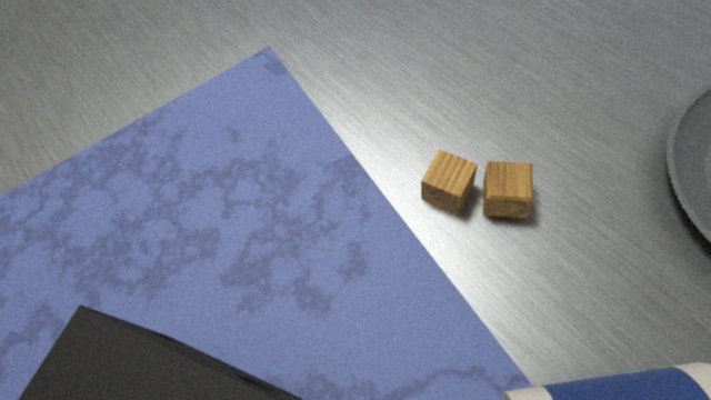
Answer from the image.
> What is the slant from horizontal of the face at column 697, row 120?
24 deg
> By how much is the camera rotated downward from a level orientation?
62 deg
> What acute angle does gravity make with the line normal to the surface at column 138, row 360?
0 deg
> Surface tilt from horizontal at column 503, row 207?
90 deg
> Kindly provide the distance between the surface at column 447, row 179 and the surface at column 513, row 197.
0.03 m
